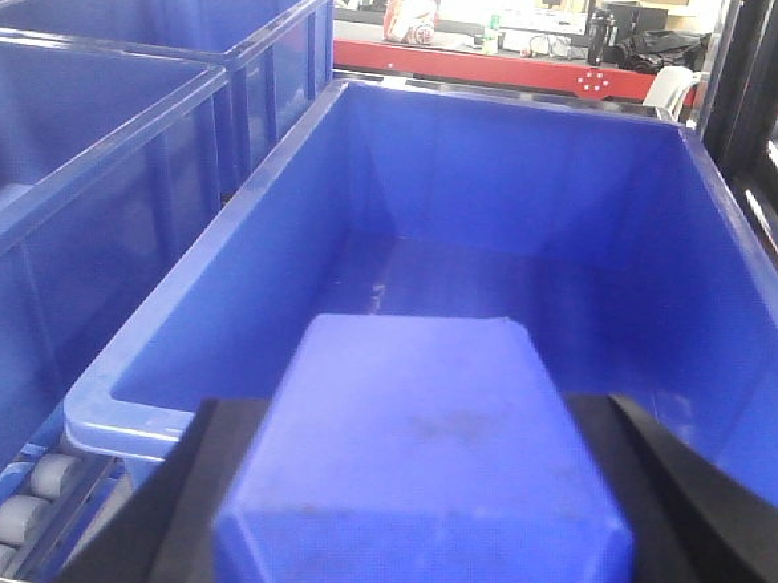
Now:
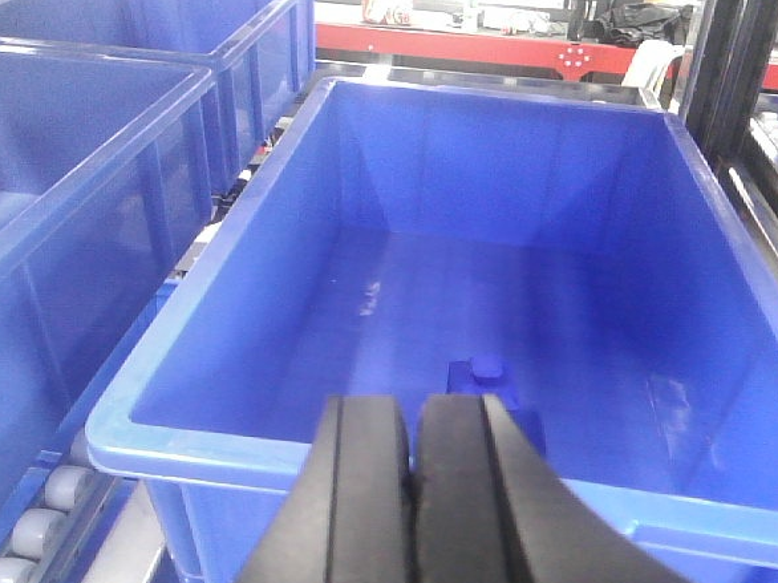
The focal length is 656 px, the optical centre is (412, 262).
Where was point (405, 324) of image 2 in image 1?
hidden
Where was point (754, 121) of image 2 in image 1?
[772, 144]
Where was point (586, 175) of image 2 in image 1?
[597, 186]
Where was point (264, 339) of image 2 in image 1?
[261, 333]
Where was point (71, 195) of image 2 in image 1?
[74, 179]
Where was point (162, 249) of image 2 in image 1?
[167, 246]
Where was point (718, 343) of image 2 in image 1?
[727, 354]
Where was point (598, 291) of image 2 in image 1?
[606, 304]
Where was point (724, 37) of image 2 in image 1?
[743, 58]
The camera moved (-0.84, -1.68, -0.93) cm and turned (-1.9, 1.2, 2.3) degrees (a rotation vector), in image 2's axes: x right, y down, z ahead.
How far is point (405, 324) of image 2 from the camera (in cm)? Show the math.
Match in image 1: hidden, so can't triangulate
Depth: about 59.0 cm
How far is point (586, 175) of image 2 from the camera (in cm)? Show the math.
Match in image 1: (597, 186)
Lens distortion: small
Without the rotation = (597, 186) rotated by (1.9, -1.2, -2.3) degrees = (579, 157)
Disparity in y = 157 - 175 = -18 px
Pixels from centre = 157 - 262 = -105 px
Depth = (focal length * move down - pixels from centre * move ahead) / disparity = (656 * (-1.68) - (-105) * (-0.93)) / (-18) = (-1102.08 - 97.65) / (-18) = -1199.73 / (-18) = 66.7 cm
